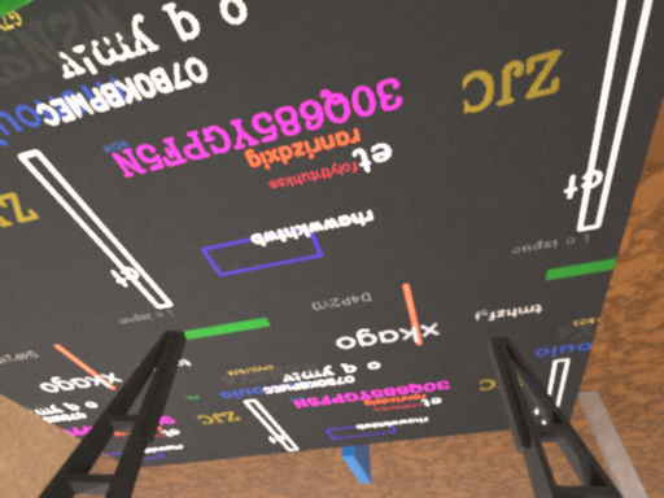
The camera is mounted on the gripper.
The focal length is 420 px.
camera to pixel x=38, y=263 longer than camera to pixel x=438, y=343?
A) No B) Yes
A)
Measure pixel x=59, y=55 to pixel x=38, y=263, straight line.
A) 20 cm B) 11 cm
A)
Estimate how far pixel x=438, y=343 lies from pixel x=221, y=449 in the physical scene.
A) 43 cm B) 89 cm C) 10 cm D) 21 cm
A)
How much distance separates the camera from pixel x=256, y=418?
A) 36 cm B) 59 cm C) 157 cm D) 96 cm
B)
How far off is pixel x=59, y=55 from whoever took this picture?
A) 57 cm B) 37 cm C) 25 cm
C)
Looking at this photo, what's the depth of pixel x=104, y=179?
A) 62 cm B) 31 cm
B)
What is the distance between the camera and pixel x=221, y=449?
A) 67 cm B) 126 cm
A)
